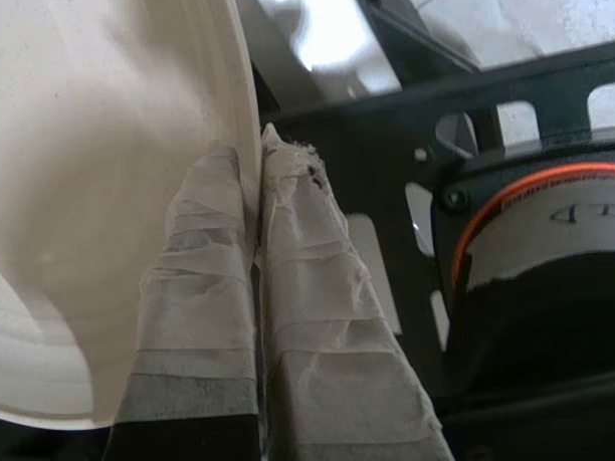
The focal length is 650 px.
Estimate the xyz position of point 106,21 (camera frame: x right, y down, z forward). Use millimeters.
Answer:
(-52, -54, 160)

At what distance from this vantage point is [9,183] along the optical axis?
196 mm

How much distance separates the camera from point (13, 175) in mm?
195

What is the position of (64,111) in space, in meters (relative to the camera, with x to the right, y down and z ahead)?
(-0.072, -0.035, 0.182)

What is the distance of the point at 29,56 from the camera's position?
174 mm

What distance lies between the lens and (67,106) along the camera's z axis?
181 millimetres

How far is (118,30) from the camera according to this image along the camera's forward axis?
6.31 inches

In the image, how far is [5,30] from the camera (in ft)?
0.56

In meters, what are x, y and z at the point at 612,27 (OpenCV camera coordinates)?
(0.276, -0.189, 0.643)

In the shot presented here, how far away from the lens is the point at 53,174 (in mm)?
192

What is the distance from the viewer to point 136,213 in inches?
7.23

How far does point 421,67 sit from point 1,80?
0.35 m

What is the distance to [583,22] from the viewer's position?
64.5 cm
